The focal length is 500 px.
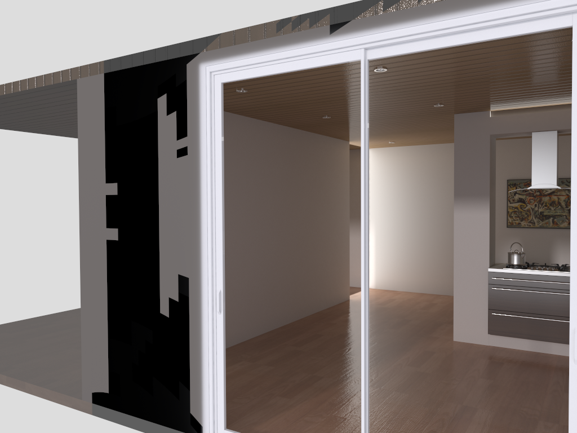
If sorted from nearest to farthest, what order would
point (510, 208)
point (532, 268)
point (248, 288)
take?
point (532, 268) < point (248, 288) < point (510, 208)

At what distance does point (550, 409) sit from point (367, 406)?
6.59 feet

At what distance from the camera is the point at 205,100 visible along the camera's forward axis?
135 inches

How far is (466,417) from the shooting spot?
3.85 m

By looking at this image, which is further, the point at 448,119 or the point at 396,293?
the point at 396,293

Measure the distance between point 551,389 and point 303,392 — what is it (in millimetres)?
2185

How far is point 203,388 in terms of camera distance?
3517 millimetres

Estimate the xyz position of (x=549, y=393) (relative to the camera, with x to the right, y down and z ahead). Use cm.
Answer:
(225, 153, 432)

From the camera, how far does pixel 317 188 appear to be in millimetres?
7558

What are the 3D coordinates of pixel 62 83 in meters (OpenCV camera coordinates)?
(-1.95, -1.15, 4.30)

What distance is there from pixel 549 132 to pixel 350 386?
3.49 metres

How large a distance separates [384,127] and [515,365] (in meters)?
3.43

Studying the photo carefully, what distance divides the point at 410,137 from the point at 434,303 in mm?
2733

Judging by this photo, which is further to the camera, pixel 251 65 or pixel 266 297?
pixel 266 297

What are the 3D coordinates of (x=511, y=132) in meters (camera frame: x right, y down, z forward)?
(2.50, -0.94, 5.60)

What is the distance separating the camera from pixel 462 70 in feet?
12.9

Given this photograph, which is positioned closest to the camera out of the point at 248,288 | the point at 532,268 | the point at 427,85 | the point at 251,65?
the point at 251,65

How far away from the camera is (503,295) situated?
5.61 meters

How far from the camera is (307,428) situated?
3.68 meters

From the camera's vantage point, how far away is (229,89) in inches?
181

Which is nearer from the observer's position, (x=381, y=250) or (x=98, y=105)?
(x=98, y=105)

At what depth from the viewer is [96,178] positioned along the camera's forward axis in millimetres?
4065

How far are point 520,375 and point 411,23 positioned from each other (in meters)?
3.65
